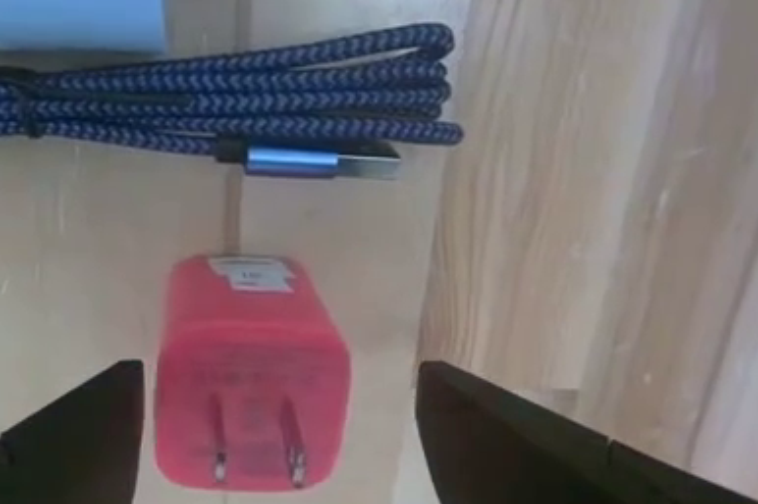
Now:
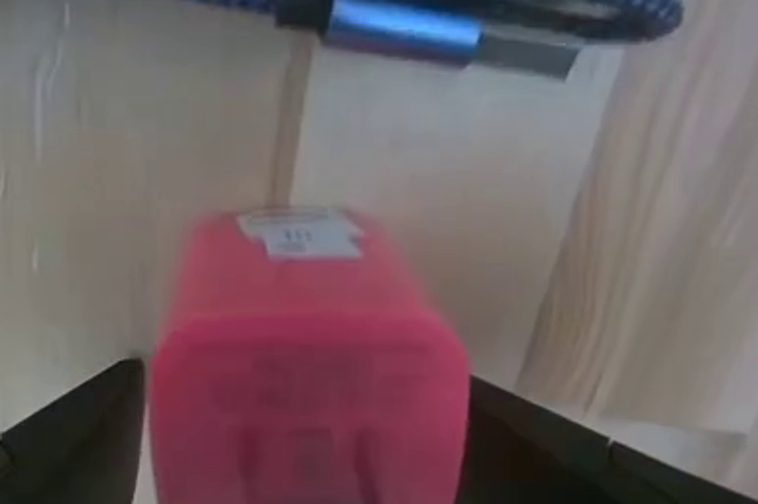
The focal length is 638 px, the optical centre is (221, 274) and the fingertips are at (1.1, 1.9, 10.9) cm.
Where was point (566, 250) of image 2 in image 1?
[432, 277]
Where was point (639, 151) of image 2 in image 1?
[466, 207]
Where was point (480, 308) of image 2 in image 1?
[378, 318]
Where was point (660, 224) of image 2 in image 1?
[492, 252]
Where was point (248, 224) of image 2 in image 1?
[216, 266]
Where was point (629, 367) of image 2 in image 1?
[490, 349]
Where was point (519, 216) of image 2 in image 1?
[394, 257]
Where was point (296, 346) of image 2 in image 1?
[244, 351]
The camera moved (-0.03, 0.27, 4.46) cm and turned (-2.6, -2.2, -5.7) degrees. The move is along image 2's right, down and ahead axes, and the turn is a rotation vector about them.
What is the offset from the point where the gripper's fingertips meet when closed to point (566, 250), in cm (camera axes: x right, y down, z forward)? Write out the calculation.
Match in image 1: (432, 277)
Lens distortion: small
Without the rotation = (432, 277) rotated by (2.6, 2.2, 5.7) degrees = (460, 270)
Disparity in x = 460 − 566 = -106 px
Pixels from centre = 460 − 221 = 239 px
Depth = (focal length × move right − pixels from centre × move ahead) ÷ disparity = (638 × (-0.03) − 239 × 4.46) ÷ (-106) = (-19.14 − 1065.94) ÷ (-106) = -1085.08 ÷ (-106) = 10.2 cm
Right of the camera = (x − centre x) × depth ÷ focal length = (566 − 221) × 10.2 ÷ 638 = 5.5 cm
Down from the camera = (y − centre y) × depth ÷ focal length = (250 − 274) × 10.2 ÷ 638 = -0.4 cm
Offset = (right, down, depth) − fingertips = (5.5, -0.4, 10.2) − (1.1, 1.9, 10.9) = (4.4, -2.3, -0.7) cm
Would the fingertips close on that exact spot? no
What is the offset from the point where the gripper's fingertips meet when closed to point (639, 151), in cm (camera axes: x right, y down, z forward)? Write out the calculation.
Match in image 1: (466, 207)
Lens distortion: small
Without the rotation = (466, 207) rotated by (2.6, 2.2, 5.7) degrees = (503, 203)
Disparity in x = 503 − 639 = -136 px
Pixels from centre = 503 − 221 = 282 px
Depth = (focal length × move right − pixels from centre × move ahead) ÷ disparity = (638 × (-0.03) − 282 × 4.46) ÷ (-136) = (-19.14 − 1257.72) ÷ (-136) = -1276.86 ÷ (-136) = 9.4 cm
Right of the camera = (x − centre x) × depth ÷ focal length = (639 − 221) × 9.4 ÷ 638 = 6.2 cm
Down from the camera = (y − centre y) × depth ÷ focal length = (151 − 274) × 9.4 ÷ 638 = -1.8 cm
Offset = (right, down, depth) − fingertips = (6.2, -1.8, 9.4) − (1.1, 1.9, 10.9) = (5.1, -3.7, -1.5) cm
Would the fingertips close on that exact spot? no
